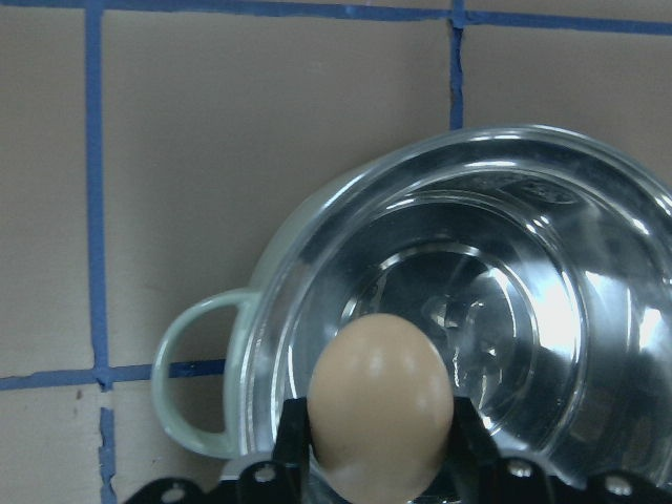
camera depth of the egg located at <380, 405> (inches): 5.2
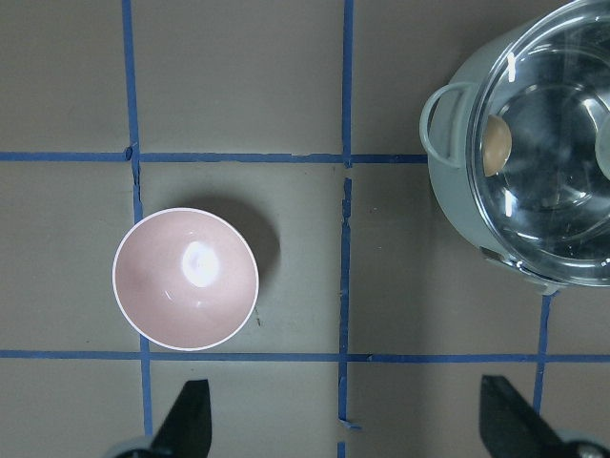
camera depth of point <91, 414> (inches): 21.6
